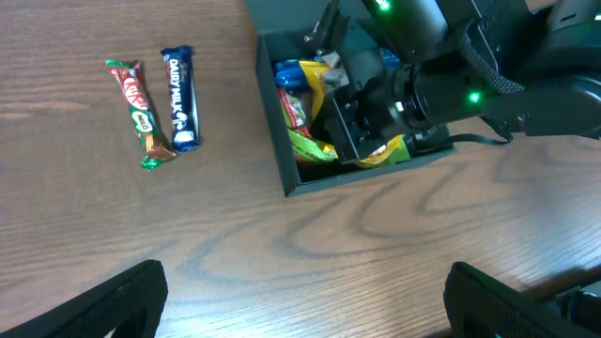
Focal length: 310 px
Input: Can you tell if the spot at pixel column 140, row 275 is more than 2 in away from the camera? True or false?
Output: True
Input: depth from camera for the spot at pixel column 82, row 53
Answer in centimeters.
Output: Approximately 38.0 cm
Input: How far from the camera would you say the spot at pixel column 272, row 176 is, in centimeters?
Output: Approximately 38.9 cm
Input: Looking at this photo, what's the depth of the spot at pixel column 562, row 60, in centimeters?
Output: Approximately 14.8 cm
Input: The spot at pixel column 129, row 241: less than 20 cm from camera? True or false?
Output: False
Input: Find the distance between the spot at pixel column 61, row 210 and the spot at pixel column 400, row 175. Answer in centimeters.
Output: Approximately 41.6 cm
